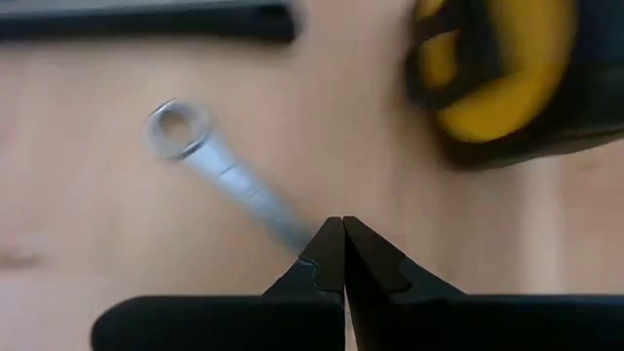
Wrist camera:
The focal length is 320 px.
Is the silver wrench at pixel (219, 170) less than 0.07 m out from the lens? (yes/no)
no
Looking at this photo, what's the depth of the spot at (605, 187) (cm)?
The depth is 15 cm.
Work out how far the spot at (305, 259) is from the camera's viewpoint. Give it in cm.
Roughly 7 cm.
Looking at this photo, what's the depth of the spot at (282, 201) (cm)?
About 12 cm from the camera.
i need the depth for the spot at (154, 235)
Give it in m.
Its depth is about 0.11 m.
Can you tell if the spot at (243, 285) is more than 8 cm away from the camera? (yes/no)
yes
